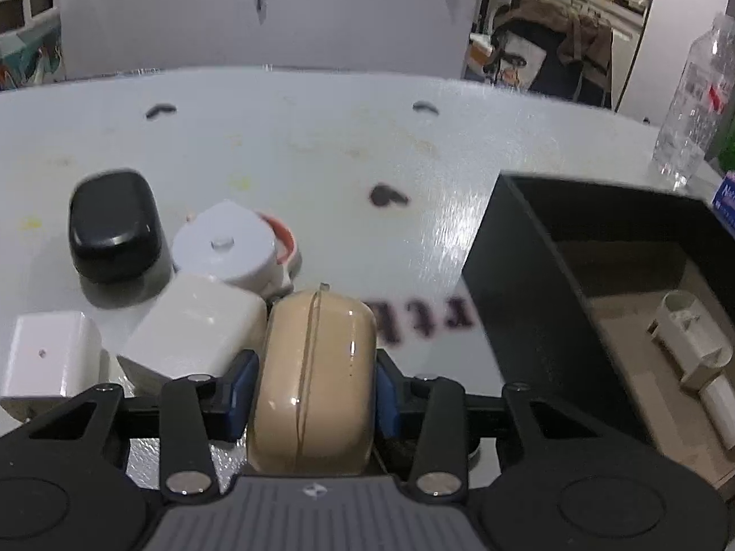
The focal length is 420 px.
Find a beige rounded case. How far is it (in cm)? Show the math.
Position in the image: (315, 346)
Opposite edges: (259, 379), (374, 382)
Apparent span = √((374 - 259)² + (382 - 379)²) = 115 px
Actual span ≈ 3.4 cm
Depth = focal length · actual span / apparent span = 420 · 3.4 / 115 = 12.4 cm
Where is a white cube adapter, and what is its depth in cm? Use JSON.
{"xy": [51, 360], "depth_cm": 14.1}
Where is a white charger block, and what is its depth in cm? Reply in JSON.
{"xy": [196, 335], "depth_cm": 15.6}
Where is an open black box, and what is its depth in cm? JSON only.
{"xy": [514, 278], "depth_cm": 17.4}
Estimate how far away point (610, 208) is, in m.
0.206
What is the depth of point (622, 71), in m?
1.456
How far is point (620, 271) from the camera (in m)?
0.239
